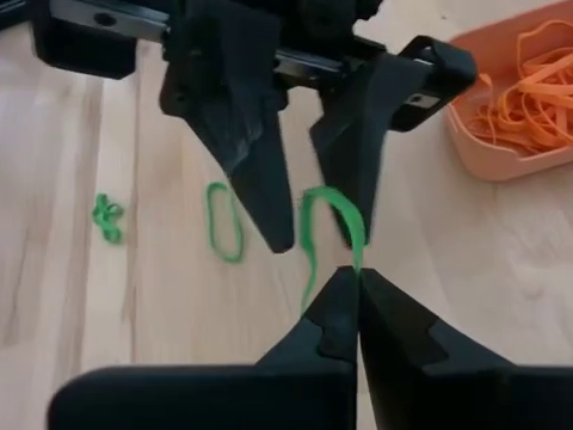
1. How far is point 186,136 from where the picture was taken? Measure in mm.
388 millimeters.
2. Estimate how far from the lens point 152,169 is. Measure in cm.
38.3 centimeters.
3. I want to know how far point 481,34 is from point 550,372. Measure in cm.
28.9 centimeters.
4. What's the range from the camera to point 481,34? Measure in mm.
259 millimeters.
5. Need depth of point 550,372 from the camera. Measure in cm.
3.4 centimeters.
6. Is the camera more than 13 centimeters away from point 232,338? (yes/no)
Yes.
